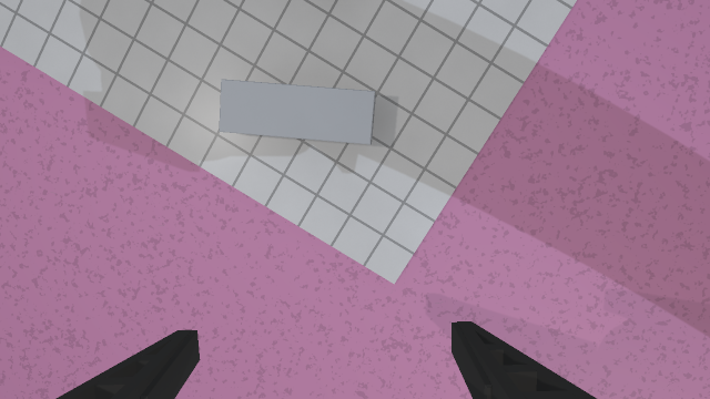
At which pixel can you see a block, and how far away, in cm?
(296, 111), 26.4 cm

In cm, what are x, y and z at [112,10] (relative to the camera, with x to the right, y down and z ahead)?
(-15.8, -12.3, 29.0)

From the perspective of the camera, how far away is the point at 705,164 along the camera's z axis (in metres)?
0.280

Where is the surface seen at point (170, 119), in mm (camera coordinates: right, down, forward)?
(-123, -53, 297)

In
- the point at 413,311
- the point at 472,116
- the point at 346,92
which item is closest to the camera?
the point at 346,92

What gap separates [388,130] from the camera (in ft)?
0.945

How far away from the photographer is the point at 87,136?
0.998 ft

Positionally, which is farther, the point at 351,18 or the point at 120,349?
the point at 120,349

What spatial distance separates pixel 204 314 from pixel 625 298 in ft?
0.935

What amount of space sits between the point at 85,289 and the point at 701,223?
41.7 cm

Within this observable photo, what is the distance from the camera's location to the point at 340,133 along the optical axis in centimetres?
26.4

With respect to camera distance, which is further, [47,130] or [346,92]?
[47,130]

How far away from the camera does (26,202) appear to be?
0.313m

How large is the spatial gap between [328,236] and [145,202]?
129mm

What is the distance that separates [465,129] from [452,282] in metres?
0.102

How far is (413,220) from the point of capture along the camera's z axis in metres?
0.294

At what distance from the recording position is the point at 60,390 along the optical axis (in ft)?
1.083

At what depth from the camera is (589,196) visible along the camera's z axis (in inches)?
11.29
